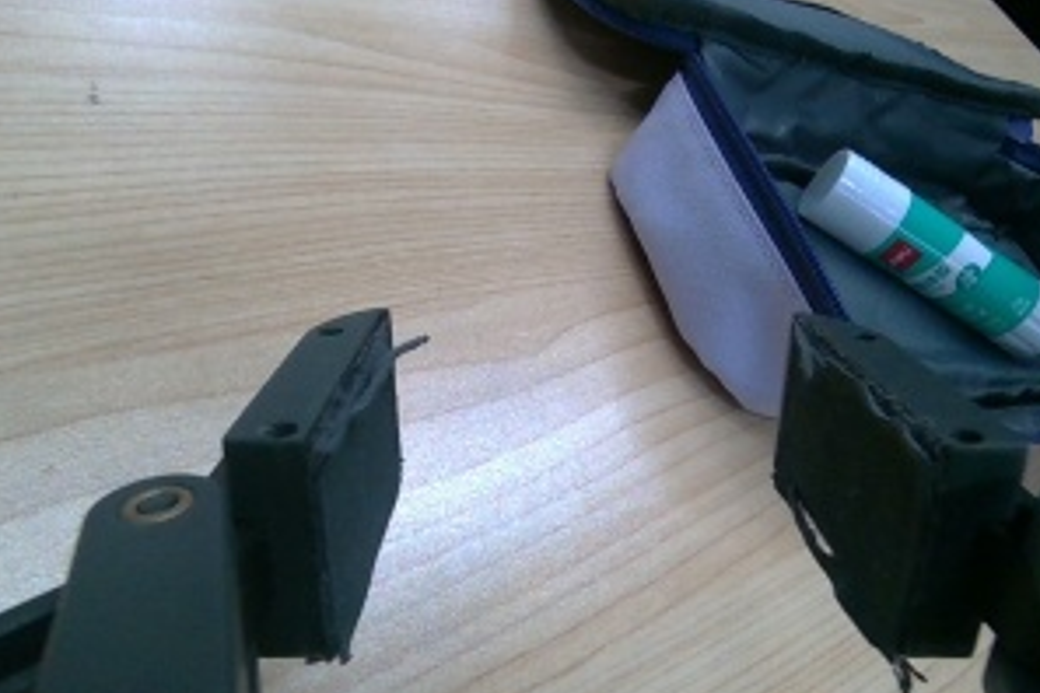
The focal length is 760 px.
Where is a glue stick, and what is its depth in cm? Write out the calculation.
Location: (859, 204)
Opposite edges: (916, 287), (957, 226)
Apparent size = sqrt((957 - 916)^2 + (287 - 226)^2) = 73 px
Real size: about 2.3 cm
Depth = focal length * real size / apparent size = 760 * 2.3 / 73 = 23.9 cm
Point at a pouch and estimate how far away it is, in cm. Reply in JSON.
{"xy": [796, 85], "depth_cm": 26.3}
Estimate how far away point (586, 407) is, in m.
0.183
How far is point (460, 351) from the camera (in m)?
0.175
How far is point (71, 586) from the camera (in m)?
0.062
